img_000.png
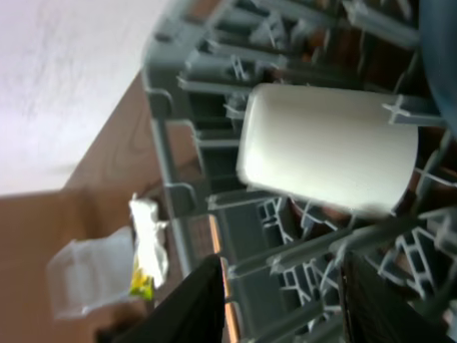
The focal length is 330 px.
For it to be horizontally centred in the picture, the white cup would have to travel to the left.
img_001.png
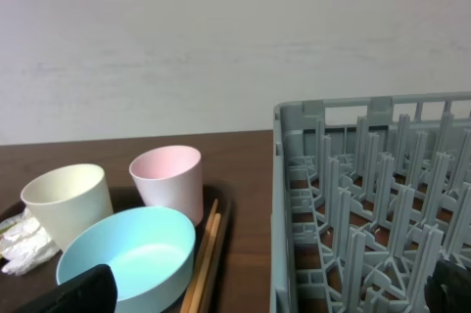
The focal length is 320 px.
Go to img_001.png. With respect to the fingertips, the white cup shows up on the left side of the frame.
